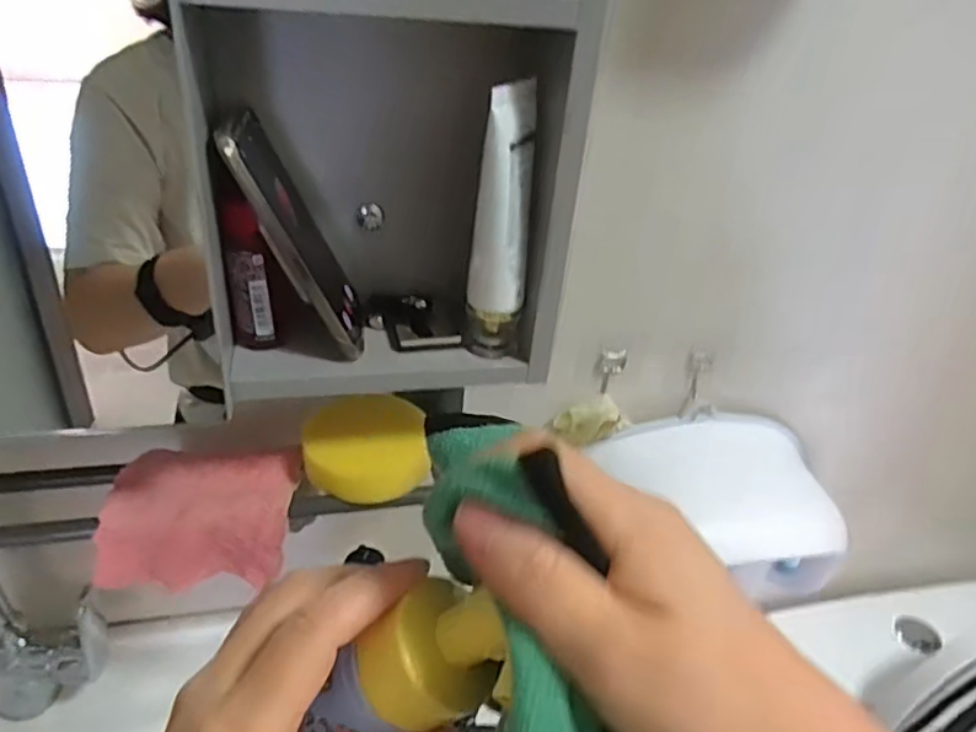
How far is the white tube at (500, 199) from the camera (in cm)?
45.4
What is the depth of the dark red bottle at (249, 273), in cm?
45.1
